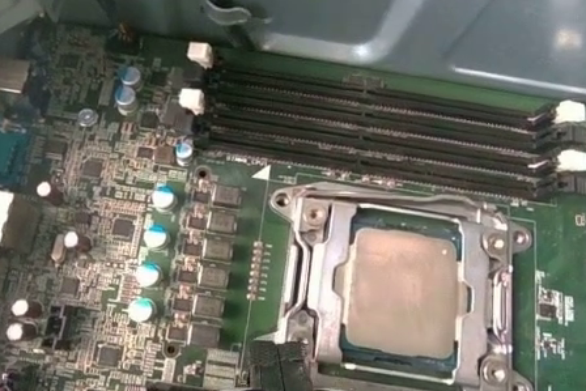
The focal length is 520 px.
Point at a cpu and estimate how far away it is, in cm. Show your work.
Location: (396, 289)
Opposite edges: (392, 354), (407, 231)
Span in pixels = sqrt((407 - 392)^2 + (354 - 231)^2) = 124 px
Actual span ≈ 4.4 cm
Depth = focal length * actual span / span in pixels = 520 * 4.4 / 124 = 18.5 cm
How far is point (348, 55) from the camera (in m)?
0.22
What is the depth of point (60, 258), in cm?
18.9
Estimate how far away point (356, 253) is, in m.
0.19
